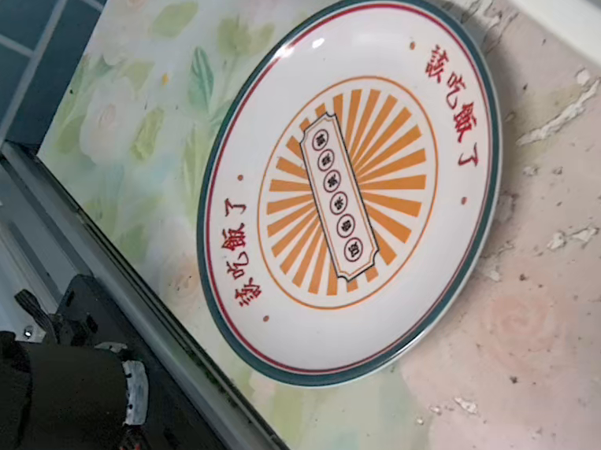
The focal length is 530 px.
**How far off is point 502,130 from whoever took this picture? I need it in millimeters. Number only.**
223

**Can you tell how much farther the camera is from point 242,19 than from point 389,237? I need it in millimeters. Number only.**
130

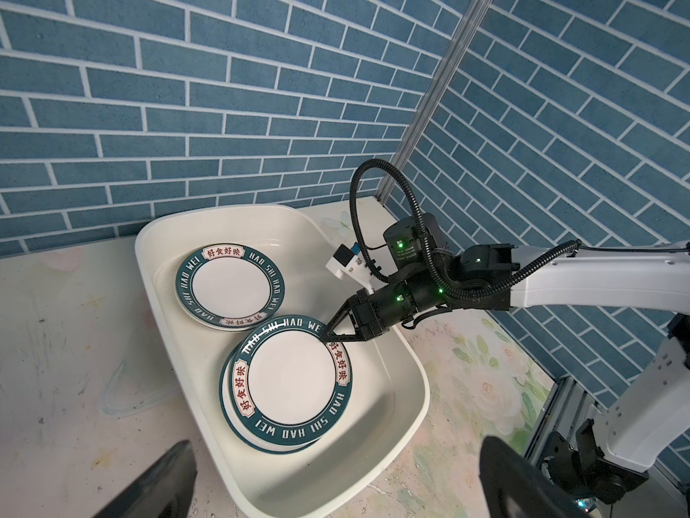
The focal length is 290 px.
**How far off is point 253,417 from whoever took this picture? I need it in millimeters. Number only.**
380

**Can you tell how much farther the camera is from point 583,328 than from point 23,155? I need it in millimeters. Number only.**
329

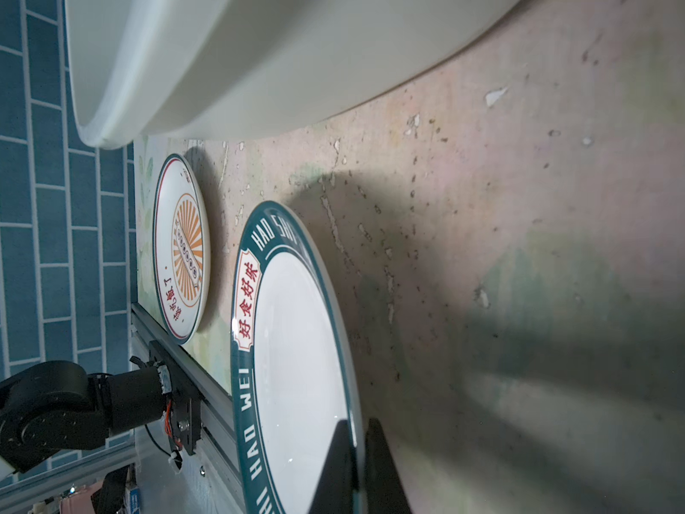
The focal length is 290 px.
**How far off is point 541,45 from whoever took this picture? I need it in millimeters. Number only.**
84

**Can you tell how much farther the camera is from point 89,297 than from point 618,144? I need it in millimeters. Number only.**
495

